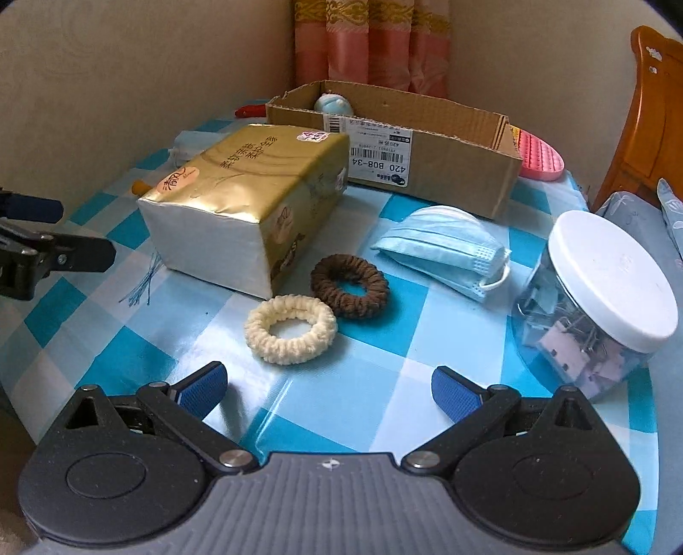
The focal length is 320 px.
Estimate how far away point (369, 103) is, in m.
0.33
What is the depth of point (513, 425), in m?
0.08
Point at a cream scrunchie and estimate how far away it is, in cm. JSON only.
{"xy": [288, 307], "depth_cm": 17.5}
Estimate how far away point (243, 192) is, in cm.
16.3
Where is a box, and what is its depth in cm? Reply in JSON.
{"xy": [442, 151], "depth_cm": 22.5}
